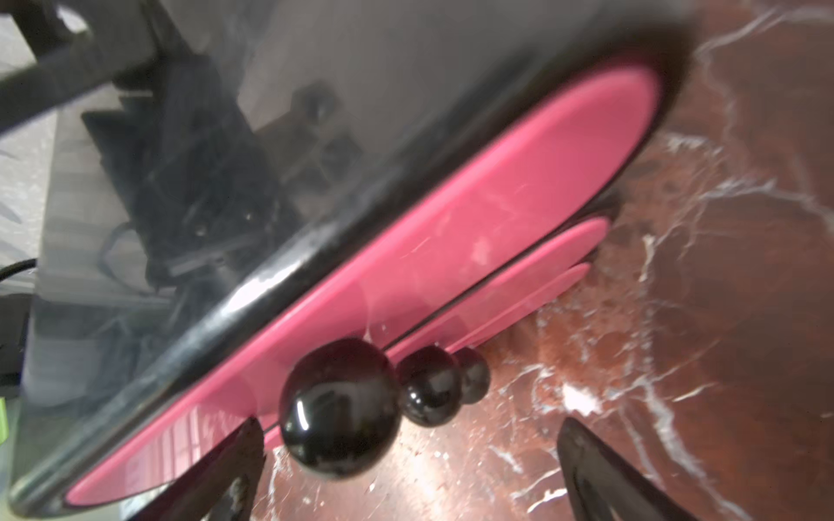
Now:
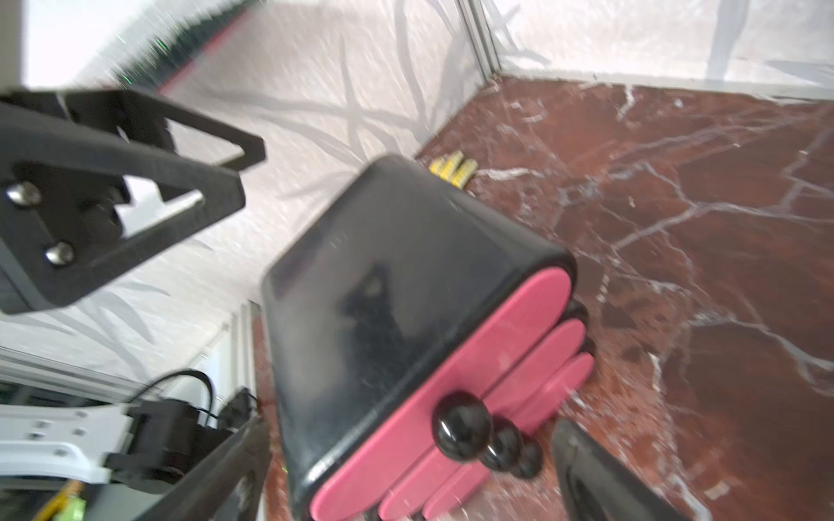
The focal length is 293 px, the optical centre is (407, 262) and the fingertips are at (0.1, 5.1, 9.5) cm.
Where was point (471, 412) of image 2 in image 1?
[362, 390]
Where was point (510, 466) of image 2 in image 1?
[445, 417]
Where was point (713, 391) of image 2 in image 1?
[714, 283]
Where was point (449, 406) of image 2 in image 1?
[317, 379]
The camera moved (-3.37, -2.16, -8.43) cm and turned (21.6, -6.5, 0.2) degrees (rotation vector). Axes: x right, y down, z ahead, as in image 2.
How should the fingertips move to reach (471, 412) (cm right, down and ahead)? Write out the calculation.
In image 1: (362, 390)
Lens distortion: small
With the camera's turn undone = (362, 390) rotated by (-21.6, 6.5, -0.2) degrees = (389, 554)
Disparity in y = 554 - 412 = 142 px
Pixels from centre = 554 - 262 = 292 px
Depth = (focal length * move down - pixels from centre * move ahead) / disparity = (293 * (-2.16) - 292 * (-8.43)) / 142 = (-632.88 - (-2461.56)) / 142 = 1828.68 / 142 = 12.9 cm
Right of the camera ~ 2.8 cm
Down from the camera ~ 6.1 cm
From the fingertips = (right, down, depth) - fingertips = (2.8, 6.1, 12.9) - (0.1, 5.1, 9.5) = (2.7, 1.0, 3.4) cm
Between the fingers? no
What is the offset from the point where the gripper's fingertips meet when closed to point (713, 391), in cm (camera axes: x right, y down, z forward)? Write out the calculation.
In image 1: (714, 283)
Lens distortion: small
With the camera's turn undone = (714, 283) rotated by (-21.6, 6.5, -0.2) degrees = (838, 415)
Disparity in x = 838 - 713 = 125 px
Pixels from centre = 838 - 407 = 431 px
Depth = (focal length * move right - pixels from centre * move ahead) / disparity = (293 * (-3.37) - 431 * (-8.43)) / 125 = (-987.41 - (-3633.33)) / 125 = 2645.92 / 125 = 21.2 cm
Right of the camera ~ 22.3 cm
Down from the camera ~ 8.7 cm
From the fingertips = (right, down, depth) - fingertips = (22.3, 8.7, 21.2) - (0.1, 5.1, 9.5) = (22.2, 3.6, 11.7) cm
Between the fingers? no
